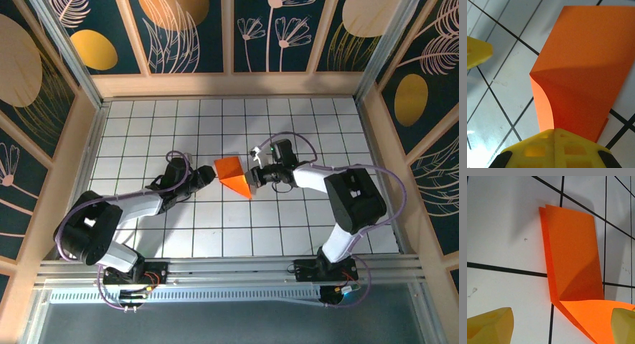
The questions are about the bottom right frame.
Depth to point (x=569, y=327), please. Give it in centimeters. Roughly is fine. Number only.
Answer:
19
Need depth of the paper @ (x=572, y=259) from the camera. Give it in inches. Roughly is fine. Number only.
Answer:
7
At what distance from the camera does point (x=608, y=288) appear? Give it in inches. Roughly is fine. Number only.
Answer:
10
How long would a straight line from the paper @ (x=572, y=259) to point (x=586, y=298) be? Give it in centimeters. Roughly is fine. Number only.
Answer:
5
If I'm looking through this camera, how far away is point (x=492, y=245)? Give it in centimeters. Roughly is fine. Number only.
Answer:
13
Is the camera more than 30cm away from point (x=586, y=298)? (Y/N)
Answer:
N
